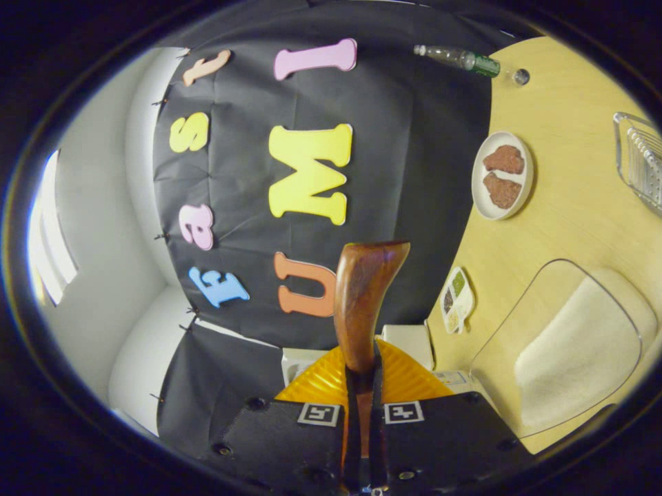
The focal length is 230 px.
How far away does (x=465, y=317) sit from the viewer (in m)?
0.450

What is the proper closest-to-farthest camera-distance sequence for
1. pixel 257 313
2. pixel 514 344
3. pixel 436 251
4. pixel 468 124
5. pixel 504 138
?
pixel 514 344, pixel 504 138, pixel 468 124, pixel 436 251, pixel 257 313

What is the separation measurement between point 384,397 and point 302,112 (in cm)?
77.6

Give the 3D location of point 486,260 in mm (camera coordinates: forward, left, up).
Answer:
(416, -354, -30)

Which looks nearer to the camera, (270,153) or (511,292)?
(511,292)

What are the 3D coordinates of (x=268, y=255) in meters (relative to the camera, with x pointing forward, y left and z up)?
(0.845, 0.246, -0.034)

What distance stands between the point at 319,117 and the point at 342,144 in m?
0.131

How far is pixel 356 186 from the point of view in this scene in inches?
26.27

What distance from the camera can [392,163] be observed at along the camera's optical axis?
595 mm

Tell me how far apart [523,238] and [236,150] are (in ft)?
3.039

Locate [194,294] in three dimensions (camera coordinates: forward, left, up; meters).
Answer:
(0.994, 0.741, -0.270)

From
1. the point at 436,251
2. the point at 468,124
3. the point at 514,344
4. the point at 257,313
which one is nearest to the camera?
the point at 514,344

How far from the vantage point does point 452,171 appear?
0.548m

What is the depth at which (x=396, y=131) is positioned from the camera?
1.771 feet

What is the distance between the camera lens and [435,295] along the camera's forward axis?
0.724 metres

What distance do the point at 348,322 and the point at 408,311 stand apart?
0.752 m

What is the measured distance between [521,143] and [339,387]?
0.475 metres

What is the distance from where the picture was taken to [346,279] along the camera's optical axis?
8.9 centimetres

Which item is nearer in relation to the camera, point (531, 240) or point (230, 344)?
point (531, 240)

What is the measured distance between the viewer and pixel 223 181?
790mm

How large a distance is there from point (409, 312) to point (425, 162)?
59.4 centimetres

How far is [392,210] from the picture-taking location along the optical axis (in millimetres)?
665

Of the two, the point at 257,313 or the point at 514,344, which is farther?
the point at 257,313
